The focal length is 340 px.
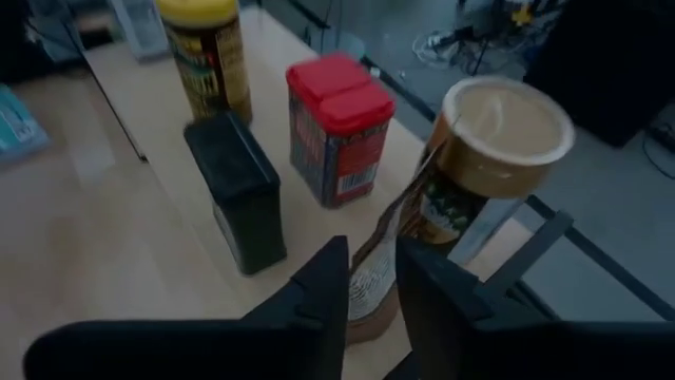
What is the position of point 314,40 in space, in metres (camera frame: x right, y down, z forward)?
(-0.157, -0.898, 2.034)

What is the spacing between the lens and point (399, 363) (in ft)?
0.662

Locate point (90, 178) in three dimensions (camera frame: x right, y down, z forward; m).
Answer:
(-0.311, -0.016, 0.421)

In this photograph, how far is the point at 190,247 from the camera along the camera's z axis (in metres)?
0.381

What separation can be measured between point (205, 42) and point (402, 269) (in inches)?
7.75

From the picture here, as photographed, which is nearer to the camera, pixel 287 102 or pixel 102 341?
pixel 102 341

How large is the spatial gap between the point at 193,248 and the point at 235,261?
0.190m

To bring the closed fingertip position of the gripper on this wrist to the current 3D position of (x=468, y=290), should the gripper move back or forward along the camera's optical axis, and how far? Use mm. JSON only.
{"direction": "back", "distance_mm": 40}

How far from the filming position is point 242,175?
0.161 metres

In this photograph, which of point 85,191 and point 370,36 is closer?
point 85,191

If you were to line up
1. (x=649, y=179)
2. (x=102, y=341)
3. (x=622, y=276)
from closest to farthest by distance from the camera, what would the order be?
(x=102, y=341)
(x=622, y=276)
(x=649, y=179)

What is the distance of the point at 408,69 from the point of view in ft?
6.485

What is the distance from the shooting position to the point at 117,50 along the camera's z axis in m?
0.339

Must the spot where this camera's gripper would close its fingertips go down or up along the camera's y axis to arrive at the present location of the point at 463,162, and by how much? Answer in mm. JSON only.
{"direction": "up", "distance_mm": 32}

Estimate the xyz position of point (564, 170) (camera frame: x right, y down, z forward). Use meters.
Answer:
(1.039, -0.099, 1.584)

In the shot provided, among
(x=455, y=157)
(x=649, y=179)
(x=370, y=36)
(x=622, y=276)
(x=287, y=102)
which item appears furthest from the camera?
(x=370, y=36)

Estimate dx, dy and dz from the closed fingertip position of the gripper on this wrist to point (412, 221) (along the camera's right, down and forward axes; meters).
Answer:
(0.032, -0.001, 0.095)

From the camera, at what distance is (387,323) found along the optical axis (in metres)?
0.209

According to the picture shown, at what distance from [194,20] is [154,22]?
0.441ft

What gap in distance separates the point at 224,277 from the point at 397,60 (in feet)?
6.643

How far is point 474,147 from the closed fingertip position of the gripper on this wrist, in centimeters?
6.9

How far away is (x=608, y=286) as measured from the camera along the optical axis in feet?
4.099

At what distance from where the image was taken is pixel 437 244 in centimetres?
20.0

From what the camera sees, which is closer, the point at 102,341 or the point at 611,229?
the point at 102,341

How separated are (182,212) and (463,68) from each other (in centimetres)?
209.8

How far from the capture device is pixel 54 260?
0.358 m

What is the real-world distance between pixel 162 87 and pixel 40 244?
228mm
